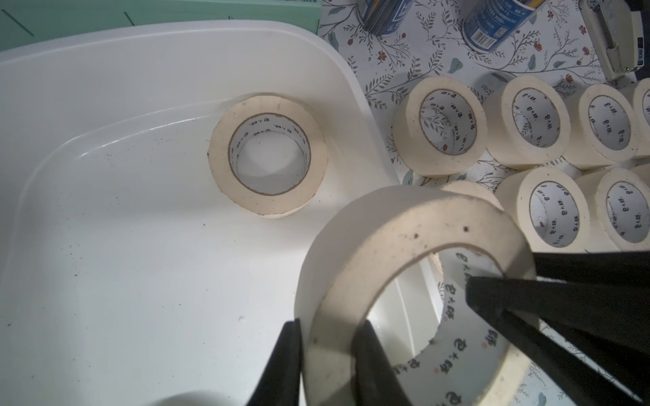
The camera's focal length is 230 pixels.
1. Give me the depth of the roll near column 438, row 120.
12.5 inches
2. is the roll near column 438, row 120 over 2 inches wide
yes
